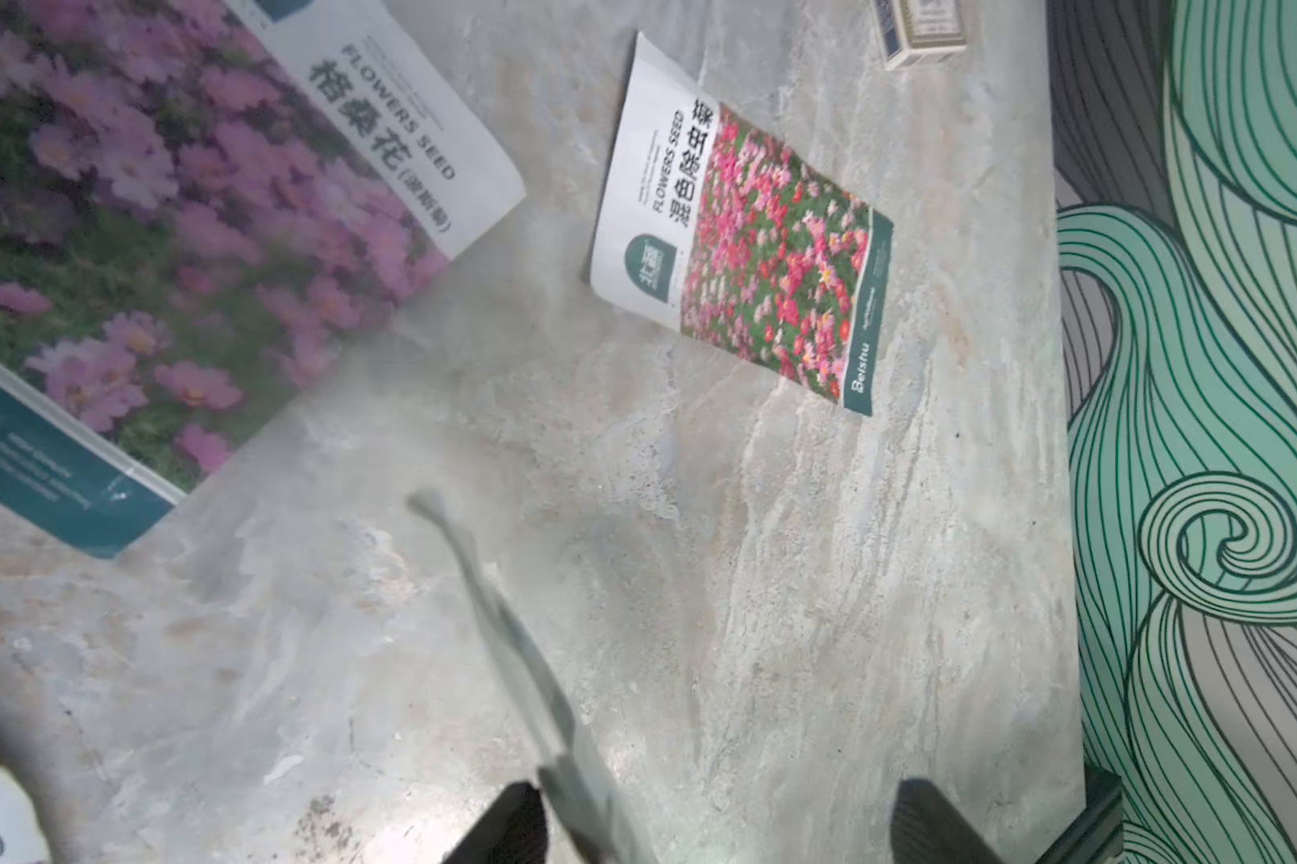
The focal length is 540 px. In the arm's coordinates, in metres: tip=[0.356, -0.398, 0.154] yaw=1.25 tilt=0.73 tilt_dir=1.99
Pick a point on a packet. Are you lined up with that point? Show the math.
Packet: pixel (741, 250)
Going straight down, the gripper lands at: (522, 632)
Error right in the picture ≈ 0.101 m
Error up in the picture ≈ 0.160 m
Picture right, in the arm's axes = (cos(yaw), sin(yaw)) = (cos(1.25), sin(1.25)) = (0.315, 0.949)
Picture up, in the arm's axes = (-sin(yaw), cos(yaw)) = (-0.949, 0.315)
Move = error right * picture right + error up * picture up = 0.101 * (0.315, 0.949) + 0.160 * (-0.949, 0.315) = (-0.120, 0.146) m
New position = tip + move = (0.356, -0.398) + (-0.120, 0.146) = (0.236, -0.252) m
Distance to move = sqrt((-0.120)^2 + 0.146^2) = 0.189 m
Lined up (within 0.02 m)? 0.189 >= 0.02, so no
